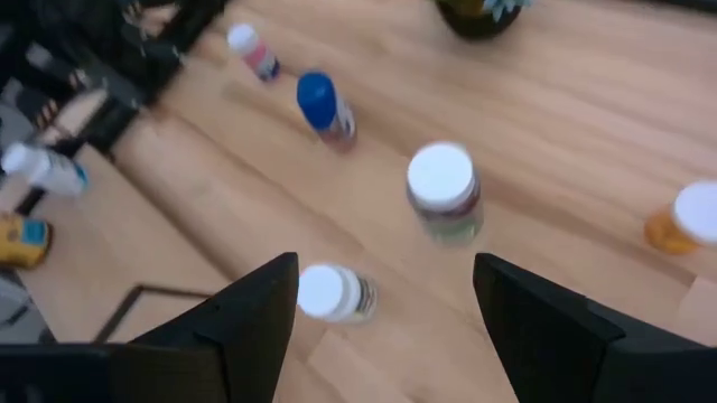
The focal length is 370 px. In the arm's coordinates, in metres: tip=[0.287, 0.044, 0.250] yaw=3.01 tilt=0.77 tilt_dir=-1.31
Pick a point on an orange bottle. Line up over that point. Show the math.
Orange bottle: at (683, 221)
Where the gripper would land: (467, 314)
Offset right in the image ≈ 0.161 m
Offset up in the image ≈ 0.058 m
Image right, in the arm's axes = (cos(yaw), sin(yaw)) = (cos(3.01), sin(3.01)) = (-0.991, 0.131)
Image up, in the arm's axes = (-sin(yaw), cos(yaw)) = (-0.131, -0.991)
Move = offset right * image right + offset up * image up = 0.161 * (-0.991, 0.131) + 0.058 * (-0.131, -0.991) = (-0.167, -0.036) m
Goal = tip + move = (0.287, 0.044) + (-0.167, -0.036) = (0.120, 0.008) m
Length of the move = sqrt((-0.167)^2 + (-0.036)^2) = 0.171 m
Lined up before the move (within 0.02 m)? 0.171 >= 0.02, so no
